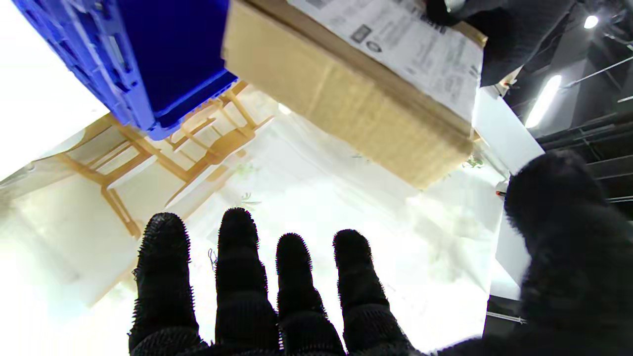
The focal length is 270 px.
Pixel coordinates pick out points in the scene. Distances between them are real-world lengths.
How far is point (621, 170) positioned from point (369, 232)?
277.6cm

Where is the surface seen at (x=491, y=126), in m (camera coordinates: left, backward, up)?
(-1.172, -1.736, 0.353)

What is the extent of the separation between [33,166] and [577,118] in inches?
161.67

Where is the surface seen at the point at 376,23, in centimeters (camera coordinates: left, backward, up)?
(-3.0, -11.9, 7.0)

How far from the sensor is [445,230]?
88.4 cm

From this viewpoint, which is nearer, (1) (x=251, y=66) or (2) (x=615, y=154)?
(1) (x=251, y=66)

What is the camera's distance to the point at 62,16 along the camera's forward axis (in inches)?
5.34

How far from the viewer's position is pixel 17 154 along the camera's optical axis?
0.353m

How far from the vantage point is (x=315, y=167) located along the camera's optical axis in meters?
0.839

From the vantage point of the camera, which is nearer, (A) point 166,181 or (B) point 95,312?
(B) point 95,312

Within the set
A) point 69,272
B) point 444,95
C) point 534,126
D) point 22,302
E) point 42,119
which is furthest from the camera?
point 534,126

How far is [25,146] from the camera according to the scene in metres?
0.355

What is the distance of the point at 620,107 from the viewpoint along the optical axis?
2.706 m

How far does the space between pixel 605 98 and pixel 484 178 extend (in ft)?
10.172

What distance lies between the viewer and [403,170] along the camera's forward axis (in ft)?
0.373

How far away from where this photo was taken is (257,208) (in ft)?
2.253

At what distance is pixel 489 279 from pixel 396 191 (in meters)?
0.402

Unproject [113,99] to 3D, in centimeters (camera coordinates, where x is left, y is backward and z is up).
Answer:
(15.8, -21.6, 6.6)

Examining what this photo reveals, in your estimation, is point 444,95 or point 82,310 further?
point 82,310

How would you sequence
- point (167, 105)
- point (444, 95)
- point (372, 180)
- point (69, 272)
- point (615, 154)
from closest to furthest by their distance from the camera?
point (444, 95) < point (167, 105) < point (69, 272) < point (372, 180) < point (615, 154)

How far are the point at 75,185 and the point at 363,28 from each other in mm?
720

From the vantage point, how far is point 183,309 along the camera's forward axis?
0.092 meters

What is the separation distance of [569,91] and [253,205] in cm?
394.0
